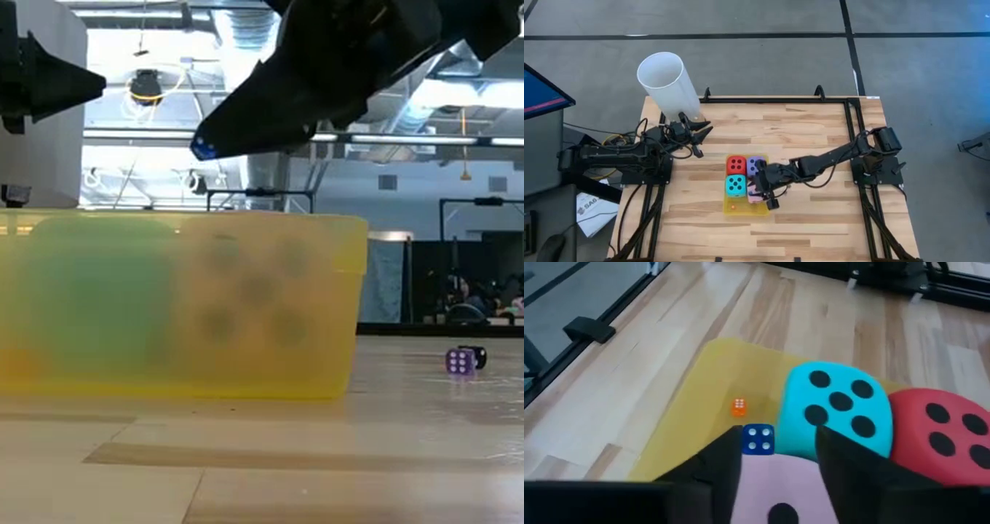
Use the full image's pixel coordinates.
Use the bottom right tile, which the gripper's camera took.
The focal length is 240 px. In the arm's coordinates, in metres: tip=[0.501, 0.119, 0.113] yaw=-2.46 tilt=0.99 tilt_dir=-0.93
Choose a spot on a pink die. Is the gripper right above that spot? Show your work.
Pink die: at (774, 491)
Spot straight below the gripper: (771, 464)
Gap right in the image ≈ 0.002 m
Gap up in the image ≈ -0.015 m
Image right, in the arm's axes = (cos(yaw), sin(yaw)) = (cos(-2.46), sin(-2.46)) = (-0.777, -0.630)
Image up, in the arm's axes = (-sin(yaw), cos(yaw)) = (0.630, -0.777)
Move = gap right × image right + gap up × image up = 0.002 × (-0.777, -0.630) + (-0.015) × (0.630, -0.777) = (-0.011, 0.010) m
Target = tip + move = (0.501, 0.119) + (-0.011, 0.010) = (0.490, 0.129) m
Length of the move = √((-0.011)² + 0.010²) = 0.015 m
Lined up (within 0.02 m)? 0.015 < 0.02, so yes
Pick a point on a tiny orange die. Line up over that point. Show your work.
Tiny orange die: at (739, 407)
Spot straight below the gripper: (771, 464)
Gap right in the image ≈ -0.023 m
Gap up in the image ≈ 0.080 m
Image right, in the arm's axes = (cos(yaw), sin(yaw)) = (cos(-2.46), sin(-2.46)) = (-0.777, -0.630)
Image up, in the arm's axes = (-sin(yaw), cos(yaw)) = (0.630, -0.777)
Move = gap right × image right + gap up × image up = -0.023 × (-0.777, -0.630) + 0.080 × (0.630, -0.777) = (0.068, -0.048) m
Target = tip + move = (0.501, 0.119) + (0.068, -0.048) = (0.569, 0.071) m
Length of the move = √(0.068² + (-0.048)²) = 0.083 m
Lined up before moving (within 0.02 m)? 0.083 ≥ 0.02, so no
